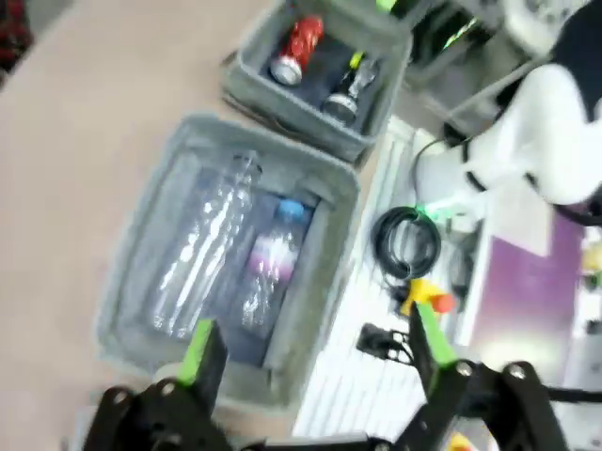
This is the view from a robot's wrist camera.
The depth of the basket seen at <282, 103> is 16.1 inches.
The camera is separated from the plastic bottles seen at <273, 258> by 15.4 inches.
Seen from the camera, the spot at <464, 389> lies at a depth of 3.2 inches.
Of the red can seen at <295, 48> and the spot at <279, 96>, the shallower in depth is the spot at <279, 96>.
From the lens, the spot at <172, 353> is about 13.7 inches away.
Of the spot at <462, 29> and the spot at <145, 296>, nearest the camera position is the spot at <145, 296>.
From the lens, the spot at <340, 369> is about 23.4 inches away.
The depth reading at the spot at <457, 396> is 3.1 inches.
